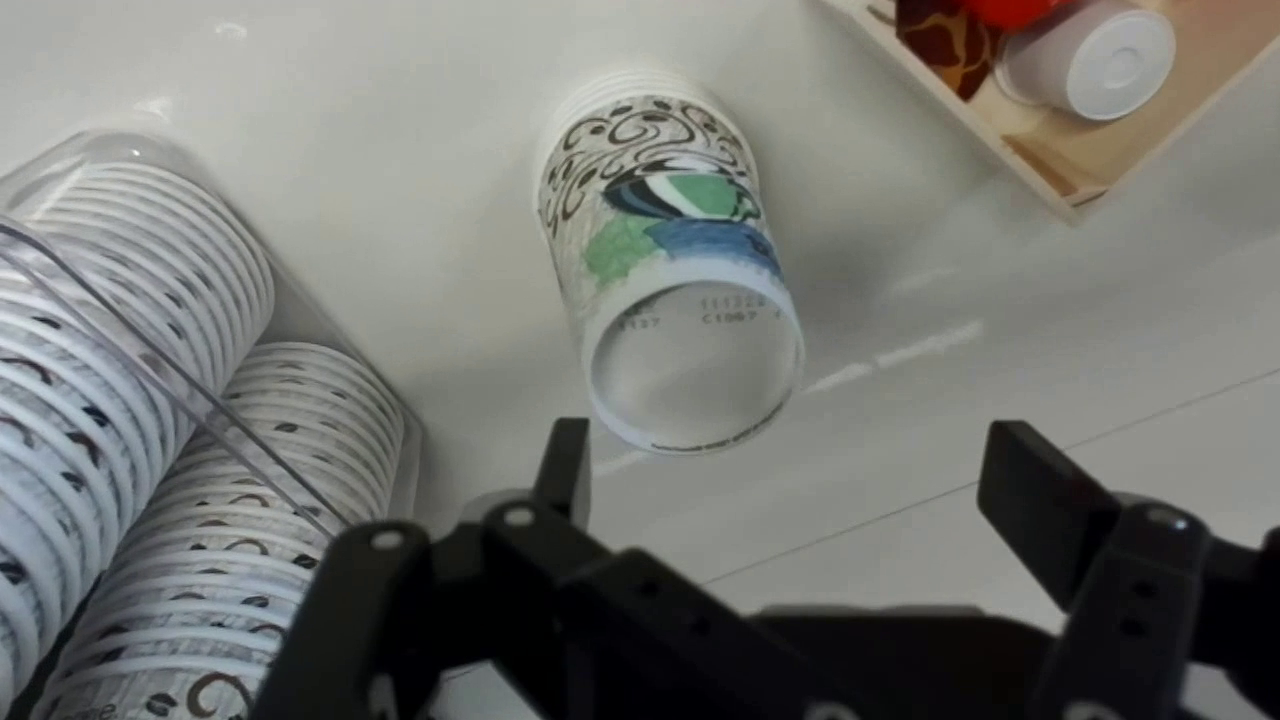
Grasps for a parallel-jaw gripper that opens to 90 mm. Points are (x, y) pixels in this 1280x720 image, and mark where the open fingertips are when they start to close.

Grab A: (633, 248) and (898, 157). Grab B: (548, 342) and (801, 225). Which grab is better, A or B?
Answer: B

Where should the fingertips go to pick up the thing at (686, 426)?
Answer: [[542, 328], [805, 243]]

